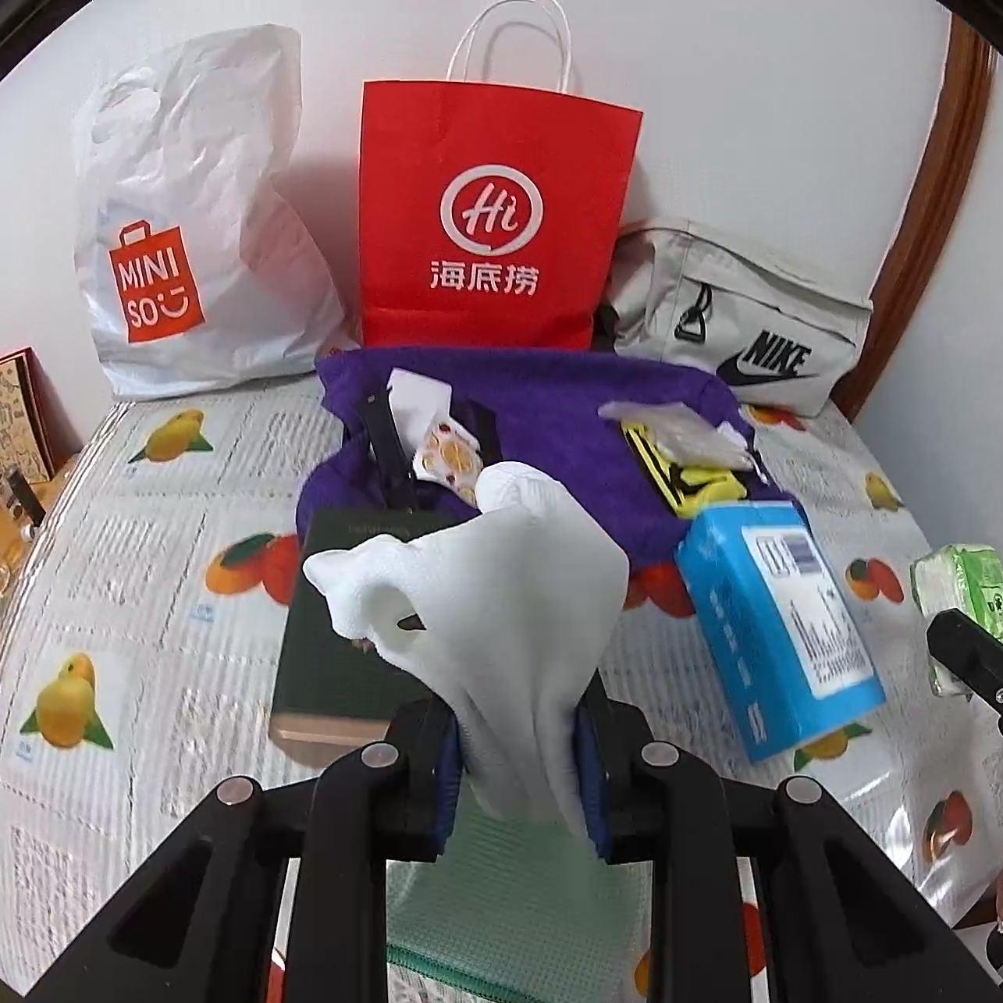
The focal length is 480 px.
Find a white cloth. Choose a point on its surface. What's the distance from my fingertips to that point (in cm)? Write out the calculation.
Where the fingertips would meet: at (516, 667), depth ≈ 13.1 cm
White cloth: at (517, 593), depth ≈ 9.8 cm
Ahead = object depth - fingertip depth = 9.8 - 13.1 = -3.3 cm
Right of the fingertips ≈ 0.0 cm
Down from the fingertips ≈ -2.4 cm
Straight-line distance = √(ahead² + right² + down²) = √((-3.3)² + 0.0² + (-2.4)²) = 4.1 cm
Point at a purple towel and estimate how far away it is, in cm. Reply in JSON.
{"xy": [544, 400], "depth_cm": 41.7}
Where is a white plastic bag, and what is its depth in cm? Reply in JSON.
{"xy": [205, 283], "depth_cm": 26.4}
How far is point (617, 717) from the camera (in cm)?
9.0
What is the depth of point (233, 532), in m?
0.283
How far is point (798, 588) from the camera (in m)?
0.253
